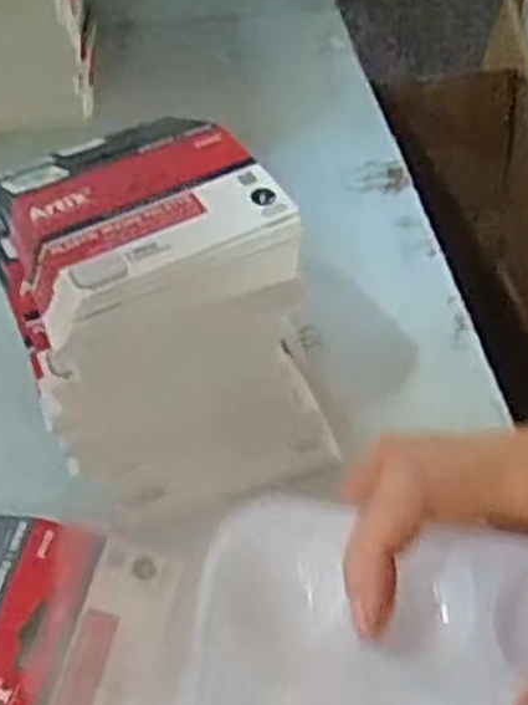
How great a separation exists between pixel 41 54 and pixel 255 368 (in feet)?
1.064

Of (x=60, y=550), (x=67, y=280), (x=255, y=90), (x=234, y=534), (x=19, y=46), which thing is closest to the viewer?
(x=234, y=534)

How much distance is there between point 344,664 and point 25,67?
0.486 m

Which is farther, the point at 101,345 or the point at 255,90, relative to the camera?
the point at 255,90

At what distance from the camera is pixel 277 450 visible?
44.0cm

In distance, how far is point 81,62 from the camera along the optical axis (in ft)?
2.150

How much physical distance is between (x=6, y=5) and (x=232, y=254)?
1.053ft

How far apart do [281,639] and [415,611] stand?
39 millimetres

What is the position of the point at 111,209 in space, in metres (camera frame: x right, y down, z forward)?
(-0.062, -0.059, 0.391)

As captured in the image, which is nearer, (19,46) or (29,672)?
(29,672)

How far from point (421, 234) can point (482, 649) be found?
324mm

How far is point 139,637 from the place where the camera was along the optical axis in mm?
386

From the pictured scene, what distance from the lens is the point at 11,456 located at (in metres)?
0.467

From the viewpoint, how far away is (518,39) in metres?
1.150

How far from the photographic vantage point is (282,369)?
42.5 centimetres

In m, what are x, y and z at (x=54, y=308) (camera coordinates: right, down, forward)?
(-0.081, -0.017, 0.370)

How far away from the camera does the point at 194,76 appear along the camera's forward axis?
0.700 m

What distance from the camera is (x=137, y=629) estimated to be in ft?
1.275

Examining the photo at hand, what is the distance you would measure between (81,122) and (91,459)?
326mm

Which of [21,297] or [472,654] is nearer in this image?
[472,654]

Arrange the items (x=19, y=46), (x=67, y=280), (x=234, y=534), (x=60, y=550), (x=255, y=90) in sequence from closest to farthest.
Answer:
(x=234, y=534) < (x=67, y=280) < (x=60, y=550) < (x=19, y=46) < (x=255, y=90)

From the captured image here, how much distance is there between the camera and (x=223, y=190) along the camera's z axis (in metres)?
0.403

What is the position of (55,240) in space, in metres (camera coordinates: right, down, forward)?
(-0.083, -0.044, 0.380)
